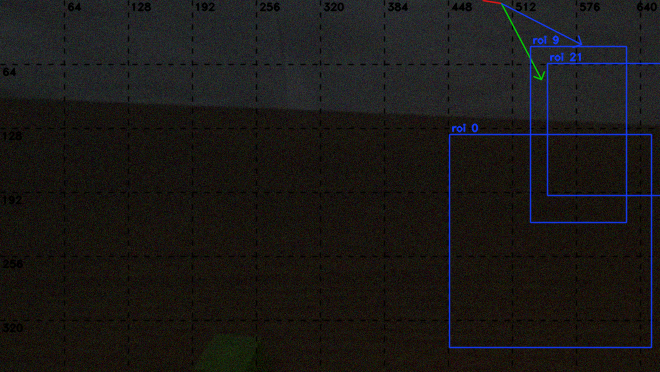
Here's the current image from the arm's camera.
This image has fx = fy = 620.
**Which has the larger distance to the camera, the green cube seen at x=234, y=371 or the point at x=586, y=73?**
the point at x=586, y=73

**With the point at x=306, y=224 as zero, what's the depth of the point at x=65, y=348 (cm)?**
-9.3 cm

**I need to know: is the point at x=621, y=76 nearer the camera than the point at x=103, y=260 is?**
nope

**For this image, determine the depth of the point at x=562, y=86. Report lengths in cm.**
58.4 cm

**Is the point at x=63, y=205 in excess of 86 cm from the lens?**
nope

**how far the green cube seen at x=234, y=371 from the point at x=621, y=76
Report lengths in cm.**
45.5 cm

